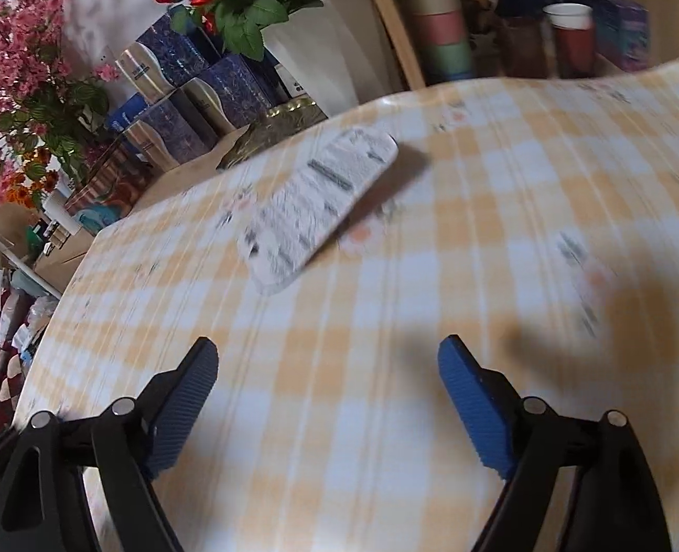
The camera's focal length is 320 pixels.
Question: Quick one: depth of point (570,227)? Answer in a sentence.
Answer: The picture puts point (570,227) at a depth of 18 centimetres.

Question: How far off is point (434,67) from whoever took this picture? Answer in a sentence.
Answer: The z-distance from the camera to point (434,67) is 33 centimetres.

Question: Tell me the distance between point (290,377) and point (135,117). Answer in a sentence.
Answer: The real-world distance between point (290,377) and point (135,117) is approximately 90 centimetres.

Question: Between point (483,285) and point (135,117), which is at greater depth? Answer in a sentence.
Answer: Between point (483,285) and point (135,117), the more distant from the lens is point (135,117).

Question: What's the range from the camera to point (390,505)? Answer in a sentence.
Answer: Relative to the camera, point (390,505) sits at a depth of 13 centimetres.

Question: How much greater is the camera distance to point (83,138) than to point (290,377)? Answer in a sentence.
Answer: From the viewpoint, point (83,138) is farther than point (290,377) by approximately 53 centimetres.

